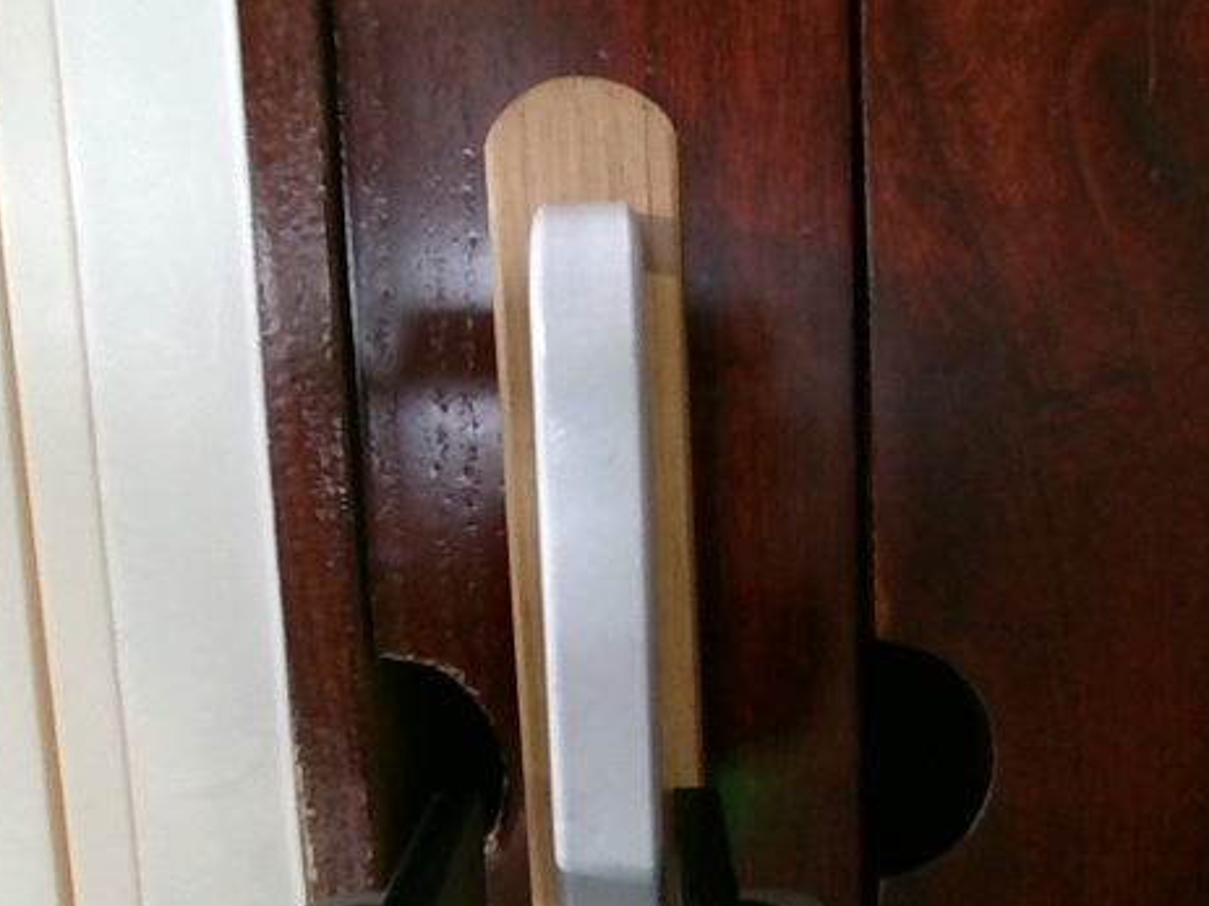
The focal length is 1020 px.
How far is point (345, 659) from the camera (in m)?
0.168
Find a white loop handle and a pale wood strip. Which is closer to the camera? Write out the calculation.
White loop handle: pixel (594, 560), depth ≈ 13.2 cm
Pale wood strip: pixel (578, 142), depth ≈ 15.4 cm
Depths: 13.2 < 15.4
Closer to the camera: white loop handle
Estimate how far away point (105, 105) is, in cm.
15.7
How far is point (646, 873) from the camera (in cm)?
13.7
